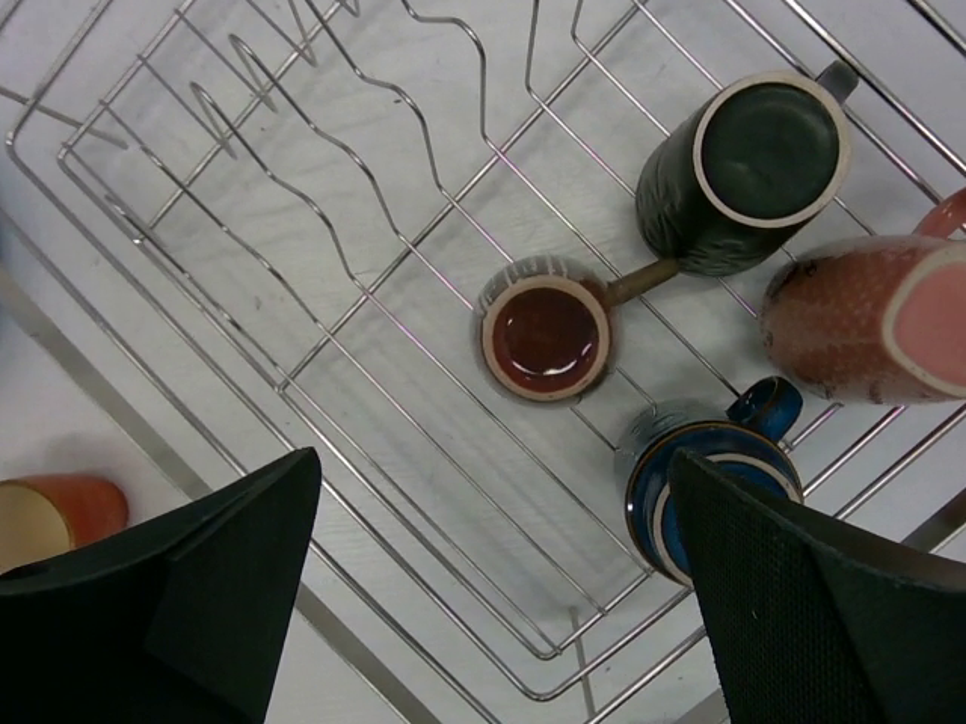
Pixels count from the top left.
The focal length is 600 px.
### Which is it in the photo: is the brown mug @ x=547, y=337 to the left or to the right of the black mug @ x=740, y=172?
left

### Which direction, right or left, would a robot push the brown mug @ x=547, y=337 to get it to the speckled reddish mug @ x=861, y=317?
right

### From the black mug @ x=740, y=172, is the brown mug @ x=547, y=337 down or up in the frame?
down

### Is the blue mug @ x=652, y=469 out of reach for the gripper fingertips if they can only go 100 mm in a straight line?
Nope

